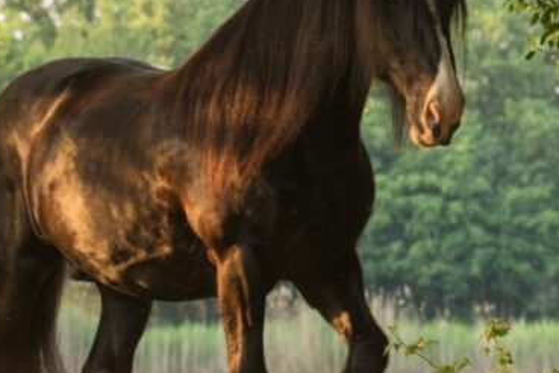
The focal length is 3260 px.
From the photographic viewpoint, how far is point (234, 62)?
13273 mm

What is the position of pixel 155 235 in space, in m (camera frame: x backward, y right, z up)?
(-14.18, -0.54, -0.21)

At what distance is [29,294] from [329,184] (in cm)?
332

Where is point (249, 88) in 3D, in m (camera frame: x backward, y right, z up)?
(-13.06, -0.12, 0.39)

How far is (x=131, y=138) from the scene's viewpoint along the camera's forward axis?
14.4 metres

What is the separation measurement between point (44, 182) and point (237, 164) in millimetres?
2540

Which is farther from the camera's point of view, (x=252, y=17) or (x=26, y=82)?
(x=26, y=82)

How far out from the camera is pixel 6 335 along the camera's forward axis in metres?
15.8

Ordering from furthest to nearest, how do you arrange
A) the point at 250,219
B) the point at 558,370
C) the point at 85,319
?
the point at 85,319 → the point at 250,219 → the point at 558,370

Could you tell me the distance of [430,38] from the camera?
466 inches

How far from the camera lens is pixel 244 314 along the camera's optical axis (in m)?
12.9

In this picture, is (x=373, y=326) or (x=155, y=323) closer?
(x=373, y=326)

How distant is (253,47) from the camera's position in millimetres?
13212

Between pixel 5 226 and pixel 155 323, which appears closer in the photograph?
pixel 5 226

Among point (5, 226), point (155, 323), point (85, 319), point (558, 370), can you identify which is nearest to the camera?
point (558, 370)

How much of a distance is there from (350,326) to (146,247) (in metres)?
1.36

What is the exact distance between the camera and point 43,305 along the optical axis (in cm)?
1605

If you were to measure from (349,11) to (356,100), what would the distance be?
0.40m

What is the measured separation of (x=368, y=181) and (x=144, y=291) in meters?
1.66

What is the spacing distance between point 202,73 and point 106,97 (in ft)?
5.28

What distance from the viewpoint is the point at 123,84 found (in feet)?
50.2

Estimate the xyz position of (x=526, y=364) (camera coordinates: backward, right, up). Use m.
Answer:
(-49.51, 3.74, -2.70)

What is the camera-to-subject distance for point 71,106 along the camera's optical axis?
1560 centimetres
